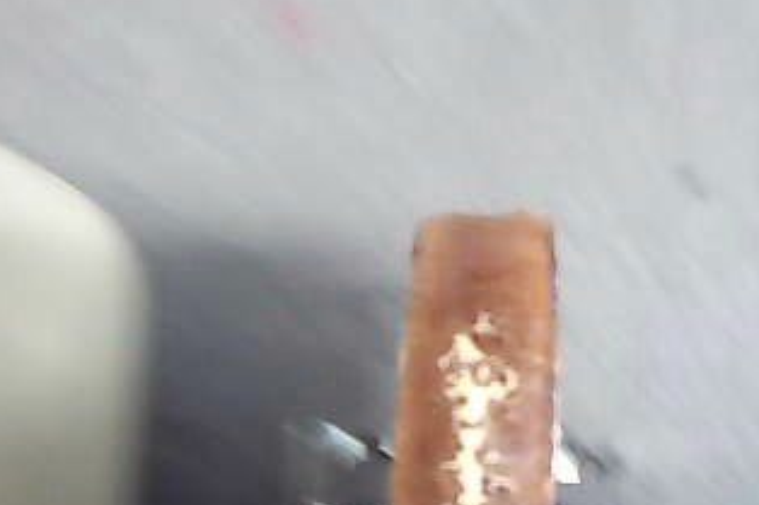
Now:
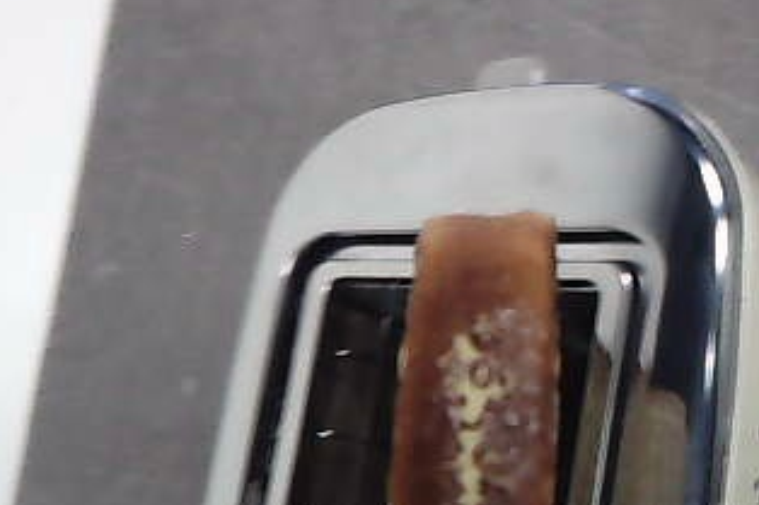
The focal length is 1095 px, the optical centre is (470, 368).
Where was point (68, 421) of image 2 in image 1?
out of view
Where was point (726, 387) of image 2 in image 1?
out of view
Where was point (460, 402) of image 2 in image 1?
moved
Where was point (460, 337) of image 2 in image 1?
moved
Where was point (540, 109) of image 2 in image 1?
out of view
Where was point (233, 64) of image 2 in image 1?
out of view
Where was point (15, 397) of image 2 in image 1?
out of view
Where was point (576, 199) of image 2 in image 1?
out of view
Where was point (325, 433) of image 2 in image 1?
out of view
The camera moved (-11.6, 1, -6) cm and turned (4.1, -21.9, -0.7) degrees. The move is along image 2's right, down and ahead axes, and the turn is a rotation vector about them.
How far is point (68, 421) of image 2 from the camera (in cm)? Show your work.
In image 1: out of view, so can't triangulate
Depth by eye ≈ 65.3 cm
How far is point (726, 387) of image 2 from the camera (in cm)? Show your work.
In image 1: out of view, so can't triangulate
Depth by eye ≈ 25.6 cm
